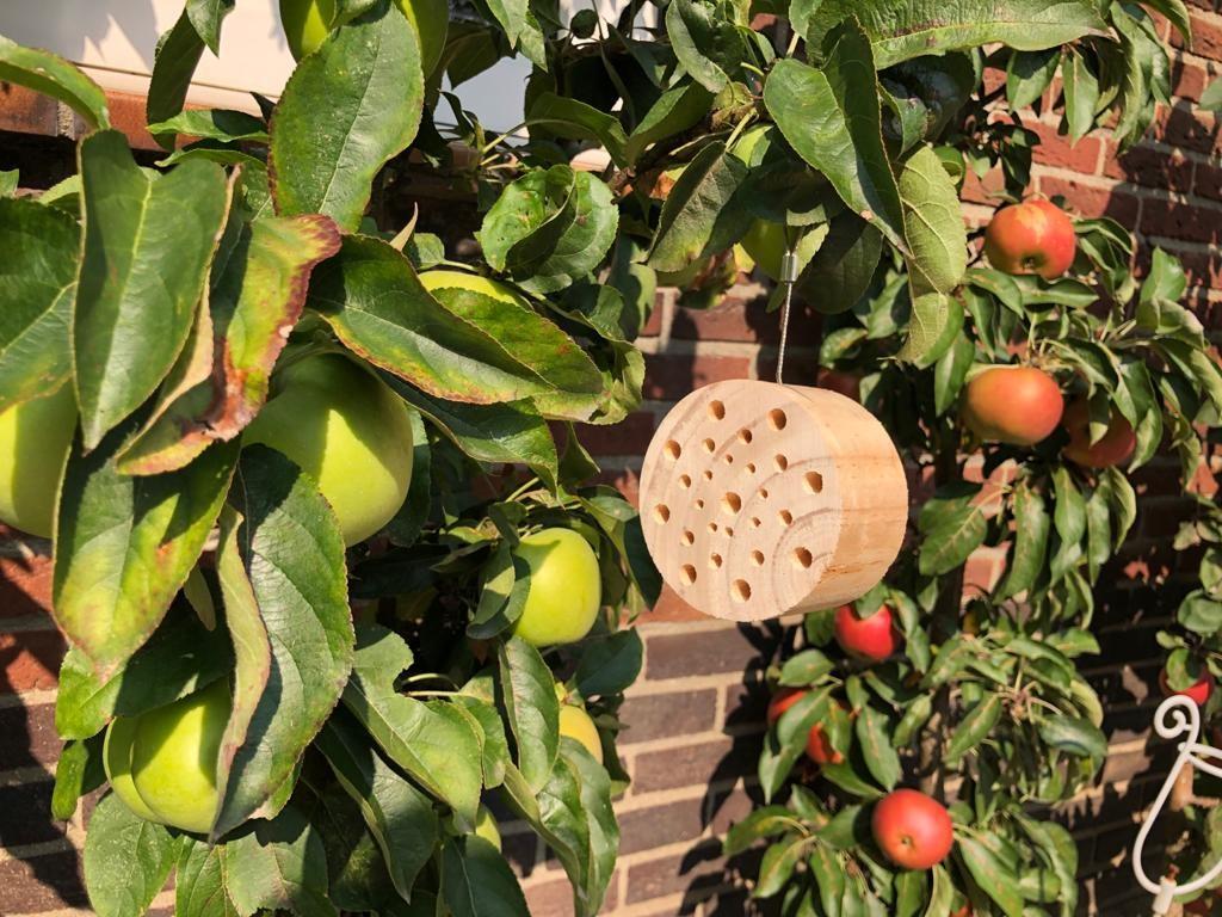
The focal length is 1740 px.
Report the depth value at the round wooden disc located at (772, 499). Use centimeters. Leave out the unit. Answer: 75.4
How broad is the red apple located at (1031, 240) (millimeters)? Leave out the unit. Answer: 66
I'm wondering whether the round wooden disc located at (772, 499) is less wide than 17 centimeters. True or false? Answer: true
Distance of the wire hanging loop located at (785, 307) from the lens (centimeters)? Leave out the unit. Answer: 80.1
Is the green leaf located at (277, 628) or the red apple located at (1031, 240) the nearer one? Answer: green leaf
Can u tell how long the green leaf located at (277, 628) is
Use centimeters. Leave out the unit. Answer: 12.5
